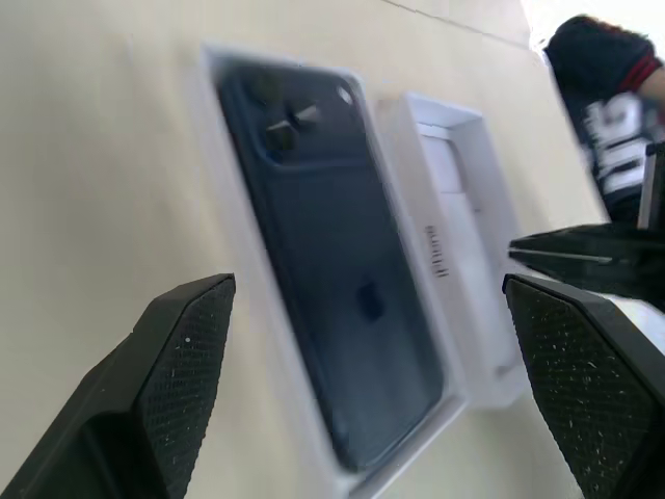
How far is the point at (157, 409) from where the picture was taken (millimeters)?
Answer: The camera is 61 mm from the point at (157, 409).
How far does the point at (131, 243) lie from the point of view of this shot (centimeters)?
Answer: Roughly 14.0 cm.
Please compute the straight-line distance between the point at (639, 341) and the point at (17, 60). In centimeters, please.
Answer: About 18.3 cm.
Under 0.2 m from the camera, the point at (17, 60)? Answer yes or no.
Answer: Yes.
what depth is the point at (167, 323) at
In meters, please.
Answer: Roughly 0.069 m from the viewpoint.
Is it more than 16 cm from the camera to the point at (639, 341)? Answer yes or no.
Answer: No.
